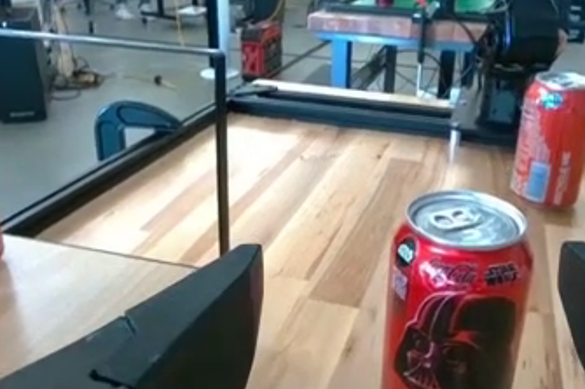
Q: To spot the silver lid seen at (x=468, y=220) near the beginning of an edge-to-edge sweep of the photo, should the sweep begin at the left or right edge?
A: right
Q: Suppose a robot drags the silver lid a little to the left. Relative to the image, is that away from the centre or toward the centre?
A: toward the centre
